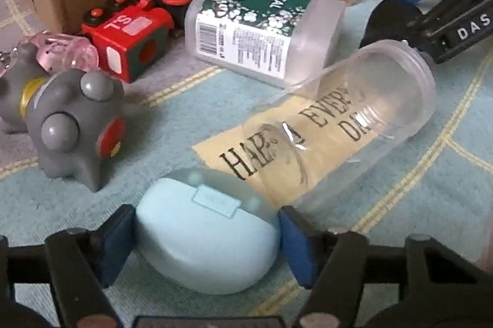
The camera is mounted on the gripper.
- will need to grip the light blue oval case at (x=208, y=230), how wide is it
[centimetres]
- around 5.3 centimetres
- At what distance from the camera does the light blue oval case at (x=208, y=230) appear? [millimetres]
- around 127 millimetres
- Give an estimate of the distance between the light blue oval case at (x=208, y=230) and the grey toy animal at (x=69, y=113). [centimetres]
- around 7.9 centimetres
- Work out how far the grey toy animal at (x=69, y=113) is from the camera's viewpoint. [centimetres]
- around 15.8 centimetres
